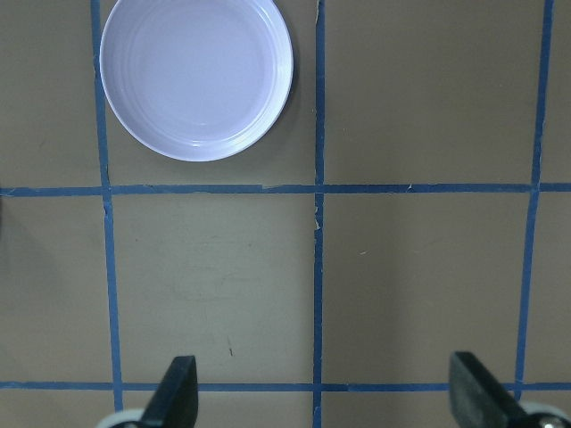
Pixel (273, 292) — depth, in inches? 19.1 in
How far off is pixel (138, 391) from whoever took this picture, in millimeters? 504 mm
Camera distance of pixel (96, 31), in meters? 0.449 m
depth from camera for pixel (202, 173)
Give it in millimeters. 468 mm
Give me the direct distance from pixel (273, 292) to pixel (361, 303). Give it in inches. 4.1 in
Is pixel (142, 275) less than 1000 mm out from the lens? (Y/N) Y
